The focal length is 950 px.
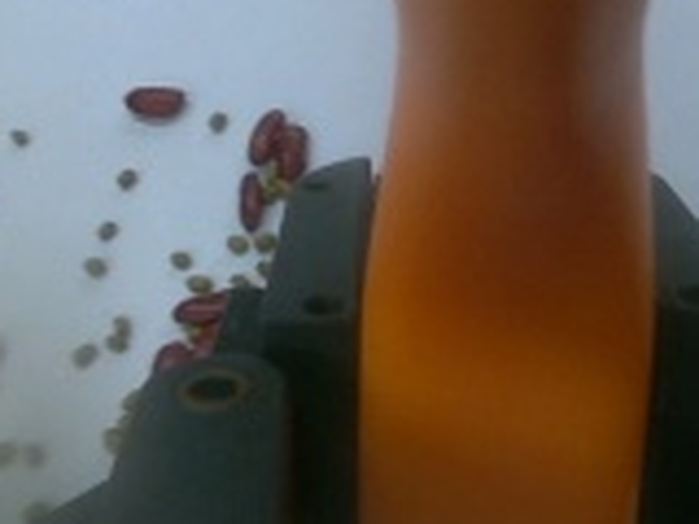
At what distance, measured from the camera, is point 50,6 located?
29.2 centimetres

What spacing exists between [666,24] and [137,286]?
149 mm

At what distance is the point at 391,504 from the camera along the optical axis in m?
0.080

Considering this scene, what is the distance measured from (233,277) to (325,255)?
143mm

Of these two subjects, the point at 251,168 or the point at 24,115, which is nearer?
the point at 251,168

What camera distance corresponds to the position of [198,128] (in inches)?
10.05

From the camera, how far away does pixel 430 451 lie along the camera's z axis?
0.255 feet

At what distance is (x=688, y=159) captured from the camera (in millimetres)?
218

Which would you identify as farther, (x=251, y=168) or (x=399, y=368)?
(x=251, y=168)

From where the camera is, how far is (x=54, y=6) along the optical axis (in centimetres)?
29.2

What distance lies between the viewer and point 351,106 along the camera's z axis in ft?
0.807

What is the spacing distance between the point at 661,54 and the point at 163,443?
0.653 ft

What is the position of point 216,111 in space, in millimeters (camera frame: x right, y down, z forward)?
(-36, -41, 256)

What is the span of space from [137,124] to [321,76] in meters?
0.052

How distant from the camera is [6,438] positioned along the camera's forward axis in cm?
22.5

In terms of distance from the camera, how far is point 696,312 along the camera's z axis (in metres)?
0.076

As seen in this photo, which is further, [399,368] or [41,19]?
[41,19]

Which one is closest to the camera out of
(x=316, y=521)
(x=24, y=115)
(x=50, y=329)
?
(x=316, y=521)

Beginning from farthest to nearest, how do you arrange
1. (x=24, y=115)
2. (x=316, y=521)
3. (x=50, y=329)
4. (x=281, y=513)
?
1. (x=24, y=115)
2. (x=50, y=329)
3. (x=316, y=521)
4. (x=281, y=513)

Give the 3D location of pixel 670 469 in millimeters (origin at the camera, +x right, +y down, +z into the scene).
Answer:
(27, 17, 80)

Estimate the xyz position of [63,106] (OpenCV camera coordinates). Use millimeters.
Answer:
(-82, -45, 271)

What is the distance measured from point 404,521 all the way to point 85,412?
15.7 cm

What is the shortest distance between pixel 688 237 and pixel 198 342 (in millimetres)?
154
